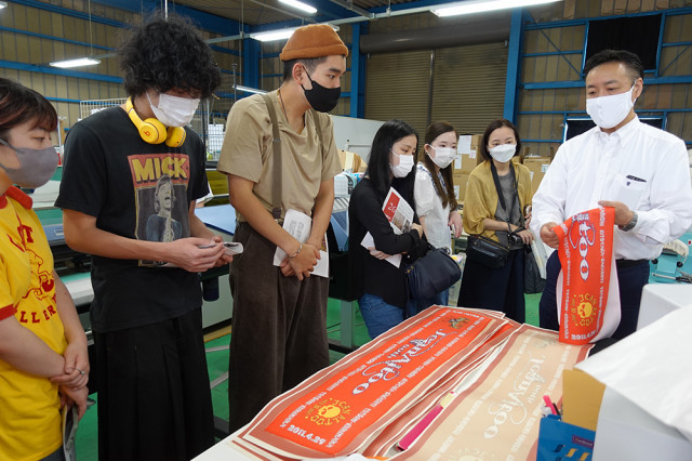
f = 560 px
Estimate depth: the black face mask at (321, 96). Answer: 1.72 m
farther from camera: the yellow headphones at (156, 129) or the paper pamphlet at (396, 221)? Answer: the paper pamphlet
